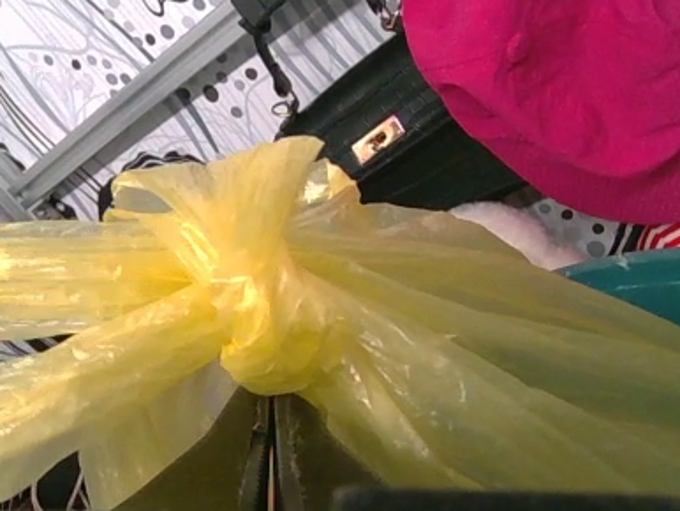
Compare the depth of the spot at (212, 4) and the spot at (552, 13); which is closer to the camera?
Answer:
the spot at (552, 13)
Nearer to camera: the spot at (81, 14), or the spot at (606, 159)?
Answer:
the spot at (606, 159)
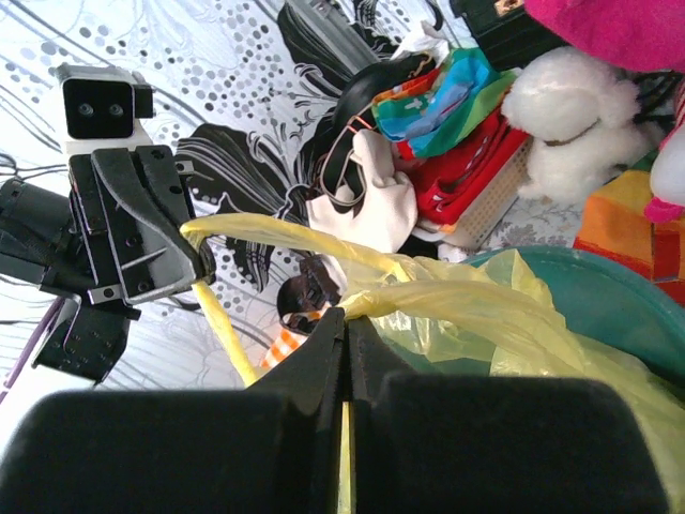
Compare the depth of the spot at (75, 24) and the spot at (579, 114); which is closer to the camera?
Answer:
the spot at (579, 114)
Nearer to camera: the spot at (302, 40), or the spot at (516, 18)?
Answer:
the spot at (516, 18)
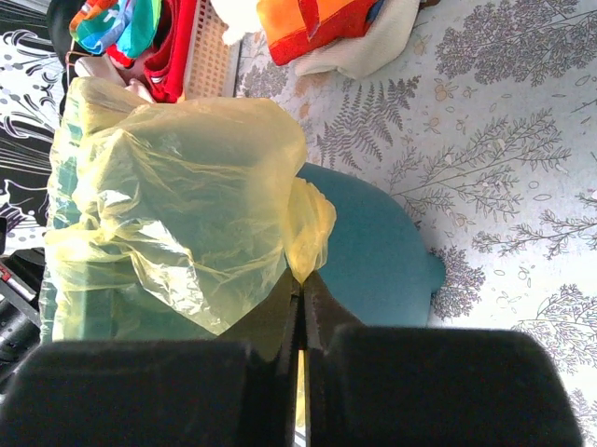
Compare the depth of the spot at (288, 324) and the spot at (497, 127); which is closer to the camera?
Answer:
the spot at (288, 324)
Nearer to camera: the spot at (290, 42), or the spot at (512, 284)?
Answer:
the spot at (512, 284)
